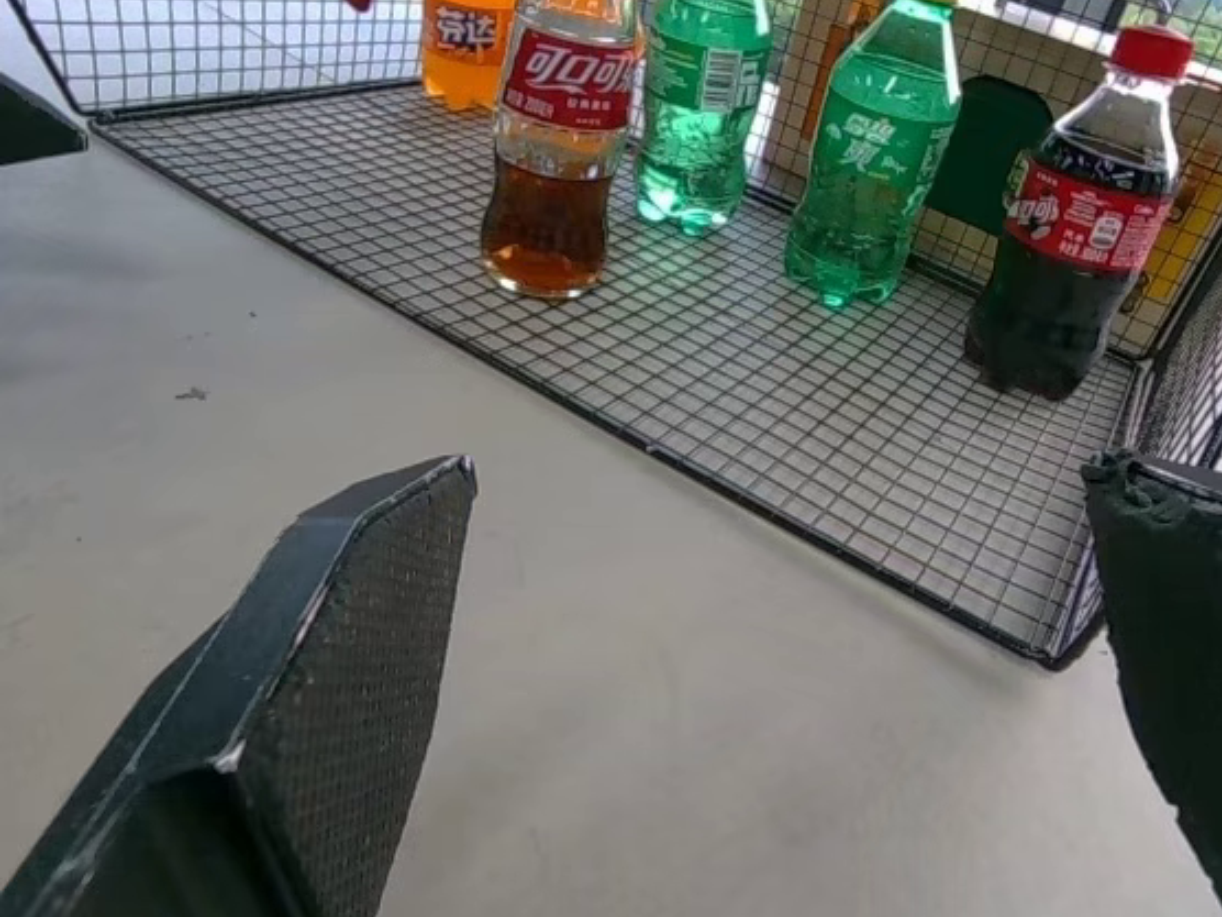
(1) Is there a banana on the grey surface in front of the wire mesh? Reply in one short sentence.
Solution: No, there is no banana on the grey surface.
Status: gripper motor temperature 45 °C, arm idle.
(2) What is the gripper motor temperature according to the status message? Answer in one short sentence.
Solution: The gripper motor temperature is 45 °C.
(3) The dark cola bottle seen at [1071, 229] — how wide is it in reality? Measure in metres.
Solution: 0.064 m
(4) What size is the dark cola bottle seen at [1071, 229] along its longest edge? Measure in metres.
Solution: 0.158 m
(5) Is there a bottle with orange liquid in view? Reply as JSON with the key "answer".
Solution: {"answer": "yes"}
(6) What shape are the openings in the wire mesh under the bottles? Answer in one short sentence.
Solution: The openings in the mesh are roughly square.
